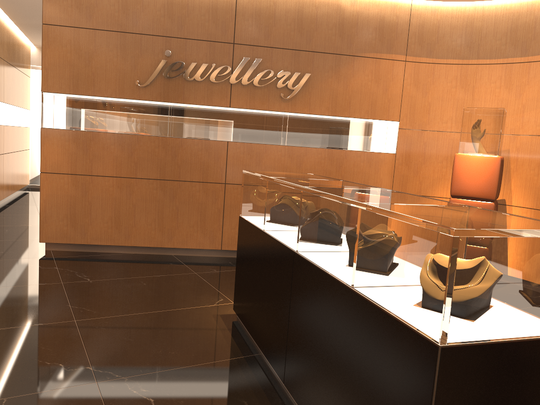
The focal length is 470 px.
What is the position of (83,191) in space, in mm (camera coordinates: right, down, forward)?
(-2206, -134, 5519)

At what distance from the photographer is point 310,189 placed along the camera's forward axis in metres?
2.47

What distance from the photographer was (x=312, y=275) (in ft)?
7.84

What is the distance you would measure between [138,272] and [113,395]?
245 cm

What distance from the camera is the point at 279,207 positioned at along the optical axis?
9.58ft

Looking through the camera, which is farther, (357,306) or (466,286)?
(357,306)

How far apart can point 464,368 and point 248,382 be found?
163 cm

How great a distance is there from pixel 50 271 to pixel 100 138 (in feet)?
5.37

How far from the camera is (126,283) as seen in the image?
4.57 m

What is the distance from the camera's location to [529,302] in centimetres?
156

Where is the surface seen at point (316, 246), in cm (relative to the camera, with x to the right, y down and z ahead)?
(24, 22, 238)

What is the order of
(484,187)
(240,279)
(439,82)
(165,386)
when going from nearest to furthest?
(165,386)
(240,279)
(484,187)
(439,82)

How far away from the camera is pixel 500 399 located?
1576 mm

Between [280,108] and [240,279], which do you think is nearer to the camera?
[240,279]

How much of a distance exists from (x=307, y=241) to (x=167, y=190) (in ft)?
11.4

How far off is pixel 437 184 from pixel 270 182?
11.8 ft

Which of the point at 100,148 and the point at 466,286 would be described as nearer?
the point at 466,286

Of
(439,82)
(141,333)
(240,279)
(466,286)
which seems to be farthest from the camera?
(439,82)

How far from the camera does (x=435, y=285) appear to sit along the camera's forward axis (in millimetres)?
1502

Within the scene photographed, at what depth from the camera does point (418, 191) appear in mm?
6034

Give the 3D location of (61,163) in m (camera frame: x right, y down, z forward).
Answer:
(-2.42, -0.45, 5.45)

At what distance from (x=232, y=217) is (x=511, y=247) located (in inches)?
176

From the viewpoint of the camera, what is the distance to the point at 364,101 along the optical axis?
5825mm
